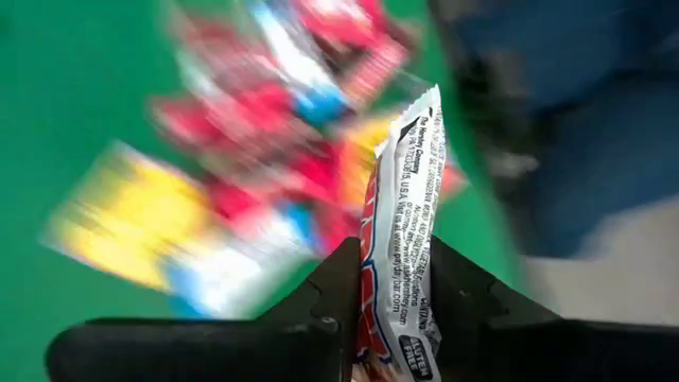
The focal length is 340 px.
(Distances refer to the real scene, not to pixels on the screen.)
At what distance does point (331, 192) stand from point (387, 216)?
153mm

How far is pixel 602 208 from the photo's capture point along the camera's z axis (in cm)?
48.7

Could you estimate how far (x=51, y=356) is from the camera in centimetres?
3.8

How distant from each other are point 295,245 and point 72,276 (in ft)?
0.46

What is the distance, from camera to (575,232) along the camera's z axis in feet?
1.66

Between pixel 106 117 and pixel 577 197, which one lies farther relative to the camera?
pixel 577 197

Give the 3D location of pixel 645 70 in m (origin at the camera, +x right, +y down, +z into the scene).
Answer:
(0.477, -0.195, 0.534)

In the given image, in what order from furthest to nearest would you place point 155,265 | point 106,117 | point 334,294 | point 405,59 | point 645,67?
point 645,67 > point 405,59 > point 106,117 > point 155,265 > point 334,294

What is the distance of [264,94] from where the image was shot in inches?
9.83

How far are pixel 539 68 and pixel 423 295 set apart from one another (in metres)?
0.57

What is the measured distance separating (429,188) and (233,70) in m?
0.21

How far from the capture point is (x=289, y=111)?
0.25 metres

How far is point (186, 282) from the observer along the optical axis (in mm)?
214

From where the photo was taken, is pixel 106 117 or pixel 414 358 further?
pixel 106 117

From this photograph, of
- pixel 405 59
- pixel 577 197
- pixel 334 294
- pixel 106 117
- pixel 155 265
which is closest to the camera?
pixel 334 294

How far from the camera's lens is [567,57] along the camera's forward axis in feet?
1.73

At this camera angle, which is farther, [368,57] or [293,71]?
[368,57]

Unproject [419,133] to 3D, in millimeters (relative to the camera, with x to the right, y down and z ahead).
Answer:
(21, -16, 92)

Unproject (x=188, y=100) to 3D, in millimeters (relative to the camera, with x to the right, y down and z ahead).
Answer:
(-114, -70, 254)

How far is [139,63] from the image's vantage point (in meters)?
0.26

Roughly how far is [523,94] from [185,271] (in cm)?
26.8

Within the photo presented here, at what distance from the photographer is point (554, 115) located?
566 millimetres

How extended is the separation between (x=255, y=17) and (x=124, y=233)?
18.5 centimetres
